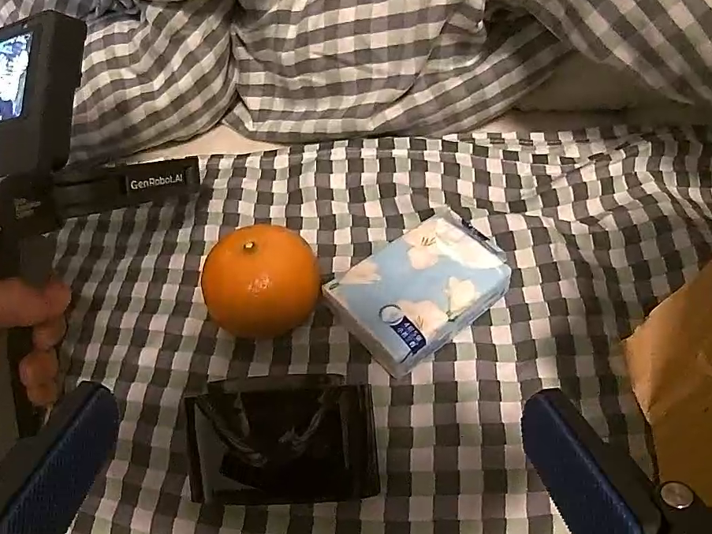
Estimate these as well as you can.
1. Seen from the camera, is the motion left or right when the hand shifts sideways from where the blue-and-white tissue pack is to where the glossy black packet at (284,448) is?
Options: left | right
left
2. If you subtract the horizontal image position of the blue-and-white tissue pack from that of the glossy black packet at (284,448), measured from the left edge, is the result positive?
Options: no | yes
no
